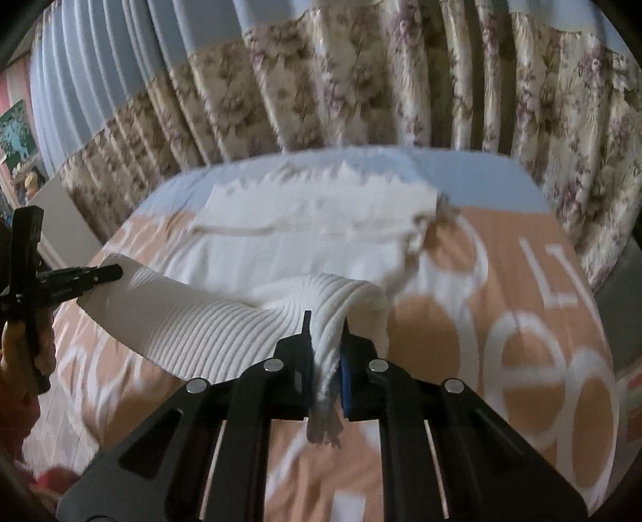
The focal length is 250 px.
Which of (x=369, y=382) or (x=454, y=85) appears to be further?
(x=454, y=85)

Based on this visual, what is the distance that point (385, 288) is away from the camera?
10.23 inches

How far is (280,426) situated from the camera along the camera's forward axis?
176 millimetres

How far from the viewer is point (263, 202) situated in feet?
1.35

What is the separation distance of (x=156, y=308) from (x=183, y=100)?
0.90 m

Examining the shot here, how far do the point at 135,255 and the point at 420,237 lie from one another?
21.58 inches

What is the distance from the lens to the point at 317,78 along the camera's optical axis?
24.75 inches

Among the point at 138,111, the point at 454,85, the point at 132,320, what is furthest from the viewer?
the point at 138,111

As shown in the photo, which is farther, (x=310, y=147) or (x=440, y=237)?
(x=310, y=147)

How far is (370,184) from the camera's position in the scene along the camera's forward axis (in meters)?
0.39

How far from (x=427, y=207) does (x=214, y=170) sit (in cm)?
60.5

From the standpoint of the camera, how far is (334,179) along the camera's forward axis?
1.421ft

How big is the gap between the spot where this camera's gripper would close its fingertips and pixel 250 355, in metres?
0.05

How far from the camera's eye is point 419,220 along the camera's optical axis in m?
0.30

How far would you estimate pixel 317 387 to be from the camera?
85 mm

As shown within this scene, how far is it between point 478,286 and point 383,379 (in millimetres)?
225

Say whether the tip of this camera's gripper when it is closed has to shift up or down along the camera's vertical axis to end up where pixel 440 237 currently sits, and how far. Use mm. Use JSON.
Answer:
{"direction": "up", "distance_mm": 62}

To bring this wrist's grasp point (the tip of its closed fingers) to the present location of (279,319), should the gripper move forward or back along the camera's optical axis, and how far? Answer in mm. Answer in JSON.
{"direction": "forward", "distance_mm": 25}

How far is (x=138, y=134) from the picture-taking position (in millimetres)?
867

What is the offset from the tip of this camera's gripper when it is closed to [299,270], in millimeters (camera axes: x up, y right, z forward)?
(20, -27, 170)

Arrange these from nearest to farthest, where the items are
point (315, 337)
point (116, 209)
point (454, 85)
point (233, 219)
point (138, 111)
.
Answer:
point (315, 337) → point (233, 219) → point (454, 85) → point (138, 111) → point (116, 209)

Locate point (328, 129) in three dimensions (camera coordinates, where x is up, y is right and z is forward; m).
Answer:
(0.425, 0.024, 0.751)

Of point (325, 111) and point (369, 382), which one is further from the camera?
point (325, 111)

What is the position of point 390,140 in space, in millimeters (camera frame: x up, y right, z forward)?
(372, 221, 711)

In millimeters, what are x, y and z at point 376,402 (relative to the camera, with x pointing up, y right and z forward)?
(-45, 17, 65)

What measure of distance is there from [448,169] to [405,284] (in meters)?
0.29

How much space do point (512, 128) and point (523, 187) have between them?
299mm
